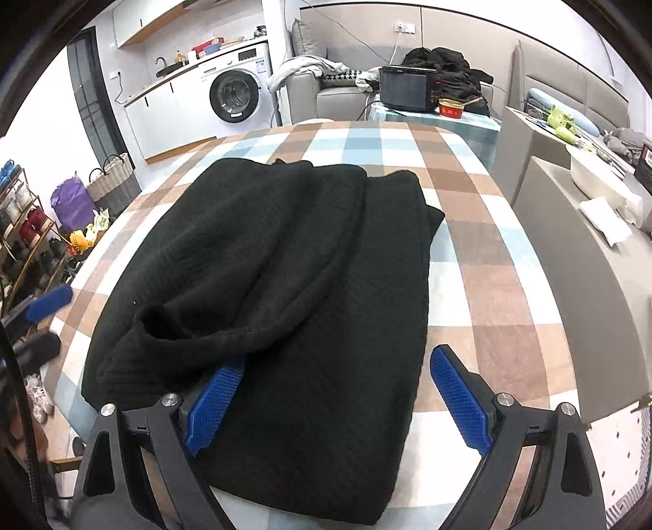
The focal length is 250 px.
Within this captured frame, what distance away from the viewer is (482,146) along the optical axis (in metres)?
0.90

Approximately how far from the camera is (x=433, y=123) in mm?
896

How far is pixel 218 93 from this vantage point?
1.56 meters

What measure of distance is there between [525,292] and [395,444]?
19.4cm

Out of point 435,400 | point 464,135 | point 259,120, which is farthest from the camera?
point 259,120

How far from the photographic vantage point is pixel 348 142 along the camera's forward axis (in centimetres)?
43.2

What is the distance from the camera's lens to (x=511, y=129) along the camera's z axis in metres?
0.62

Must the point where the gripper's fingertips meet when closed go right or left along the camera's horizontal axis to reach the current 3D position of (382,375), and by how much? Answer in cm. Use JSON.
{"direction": "right", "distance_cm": 2.4}

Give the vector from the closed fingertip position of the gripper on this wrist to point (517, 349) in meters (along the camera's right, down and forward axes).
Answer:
(0.149, 0.019, 0.035)

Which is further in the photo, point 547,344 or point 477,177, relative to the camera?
point 477,177

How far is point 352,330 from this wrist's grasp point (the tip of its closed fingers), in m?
0.03

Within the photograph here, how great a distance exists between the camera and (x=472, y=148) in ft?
3.02

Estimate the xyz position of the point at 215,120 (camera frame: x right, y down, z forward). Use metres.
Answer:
(-1.173, -1.549, 1.800)

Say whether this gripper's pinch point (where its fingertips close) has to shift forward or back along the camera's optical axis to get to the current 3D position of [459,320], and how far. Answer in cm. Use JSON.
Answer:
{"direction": "forward", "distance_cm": 5.9}

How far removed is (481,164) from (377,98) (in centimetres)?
121.7

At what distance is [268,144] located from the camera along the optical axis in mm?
477

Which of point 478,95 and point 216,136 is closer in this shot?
point 478,95

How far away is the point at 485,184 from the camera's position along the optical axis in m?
0.32

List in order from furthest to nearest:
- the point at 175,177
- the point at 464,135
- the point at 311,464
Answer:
the point at 464,135, the point at 175,177, the point at 311,464

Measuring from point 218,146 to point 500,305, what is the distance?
0.69 metres

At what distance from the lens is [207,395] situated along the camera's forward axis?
0.08 meters

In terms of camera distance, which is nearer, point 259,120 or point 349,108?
point 349,108

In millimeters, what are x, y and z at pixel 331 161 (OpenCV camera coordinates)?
(-11, -202, 381)

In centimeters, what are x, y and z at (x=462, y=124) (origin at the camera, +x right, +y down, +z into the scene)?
(55.9, -71.2, 85.2)

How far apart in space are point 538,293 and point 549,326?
3.8cm

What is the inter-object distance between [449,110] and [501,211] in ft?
3.13

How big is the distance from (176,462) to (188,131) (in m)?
2.87
